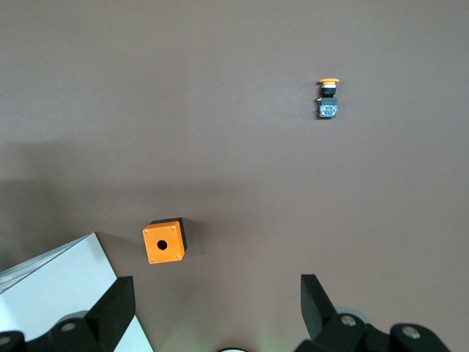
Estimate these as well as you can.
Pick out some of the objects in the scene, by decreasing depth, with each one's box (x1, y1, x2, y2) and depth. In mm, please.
orange and black box: [142, 218, 187, 264]; 593 mm
small blue toy figure: [317, 78, 339, 119]; 573 mm

